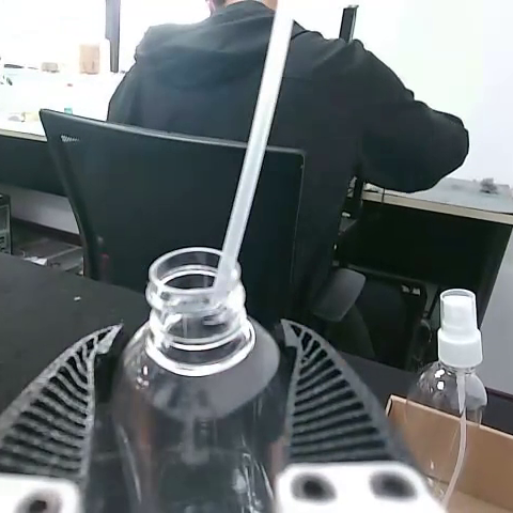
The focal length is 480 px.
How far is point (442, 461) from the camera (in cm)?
32.0
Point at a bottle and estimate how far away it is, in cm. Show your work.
Position in the image: (448, 387)
Edges: (414, 383), (485, 407)
Span in pixels = √((485 − 414)² + (407 − 383)²) = 75 px
Actual span ≈ 4.9 cm
Distance from the camera = focal length × actual span / span in pixels = 480 × 4.9 / 75 = 31.4 cm
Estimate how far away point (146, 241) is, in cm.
82.1
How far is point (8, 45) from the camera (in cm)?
236.1
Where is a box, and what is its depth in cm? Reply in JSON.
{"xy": [504, 478], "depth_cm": 31.6}
